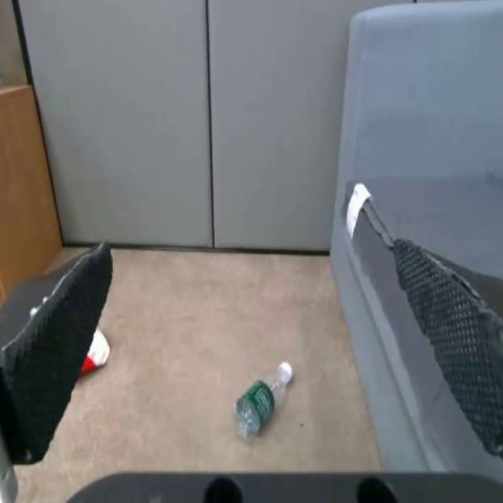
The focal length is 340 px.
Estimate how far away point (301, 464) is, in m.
0.633
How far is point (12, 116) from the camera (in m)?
0.941
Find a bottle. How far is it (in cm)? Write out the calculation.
Position in the image: (258, 402)
Edge pixels: (250, 387), (274, 408)
Size in the image = √((274 − 250)² + (408 − 387)²) = 32 px
Actual size ≈ 6.0 cm
Depth = focal length × actual size ÷ size in the image = 340 × 6.0 ÷ 32 = 63.8 cm
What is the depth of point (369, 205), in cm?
66.7
